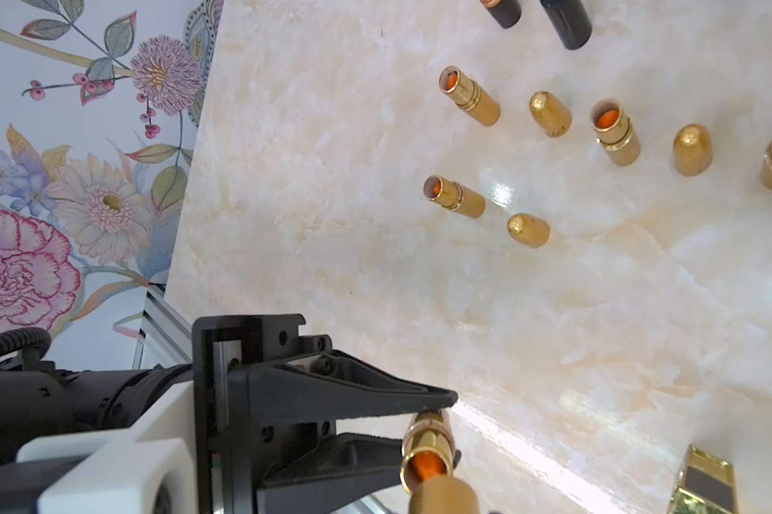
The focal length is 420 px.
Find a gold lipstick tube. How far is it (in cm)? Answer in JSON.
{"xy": [462, 88], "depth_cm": 27.4}
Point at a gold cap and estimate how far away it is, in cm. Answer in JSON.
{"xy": [552, 116], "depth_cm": 26.7}
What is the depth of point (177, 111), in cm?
59.1
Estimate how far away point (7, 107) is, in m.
0.464
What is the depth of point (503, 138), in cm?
31.4
